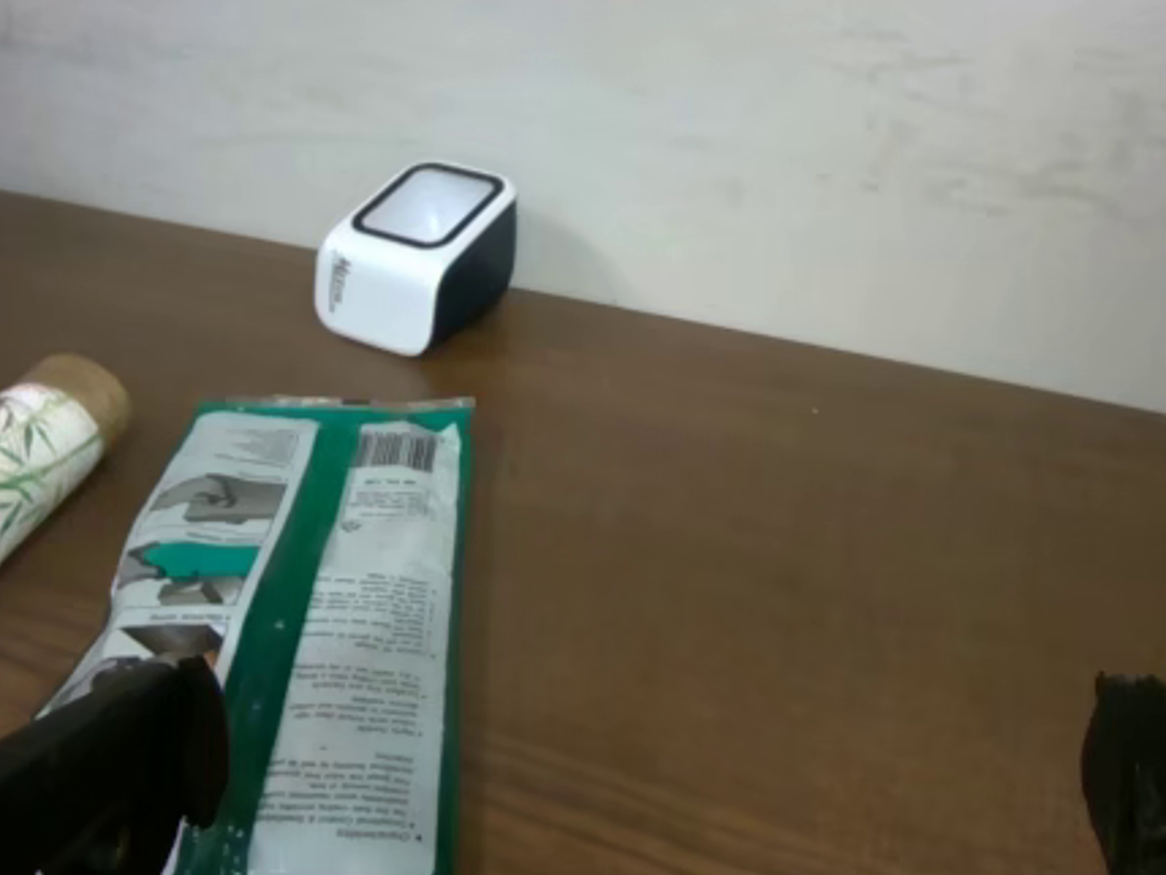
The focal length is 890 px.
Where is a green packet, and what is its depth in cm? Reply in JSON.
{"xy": [292, 563], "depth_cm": 33.7}
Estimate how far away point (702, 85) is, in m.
0.560
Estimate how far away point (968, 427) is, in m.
0.537
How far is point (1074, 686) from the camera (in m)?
0.353
